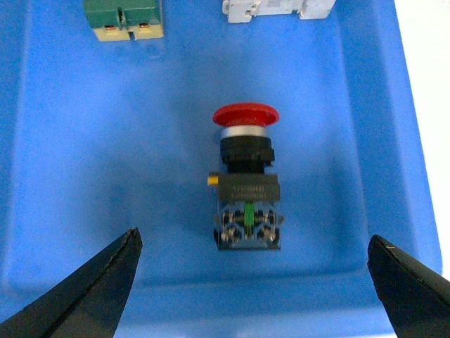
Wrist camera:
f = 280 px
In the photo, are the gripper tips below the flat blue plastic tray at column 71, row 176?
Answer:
yes
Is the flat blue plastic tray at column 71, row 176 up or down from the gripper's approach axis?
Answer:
down
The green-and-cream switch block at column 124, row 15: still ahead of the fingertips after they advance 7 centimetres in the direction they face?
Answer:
yes
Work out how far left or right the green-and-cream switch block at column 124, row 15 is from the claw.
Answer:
2.7 inches to the left
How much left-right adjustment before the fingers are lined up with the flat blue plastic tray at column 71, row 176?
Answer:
4.2 inches to the left
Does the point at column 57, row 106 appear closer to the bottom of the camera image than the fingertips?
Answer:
no
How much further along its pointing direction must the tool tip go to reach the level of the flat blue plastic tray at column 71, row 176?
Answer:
roughly 2.9 inches
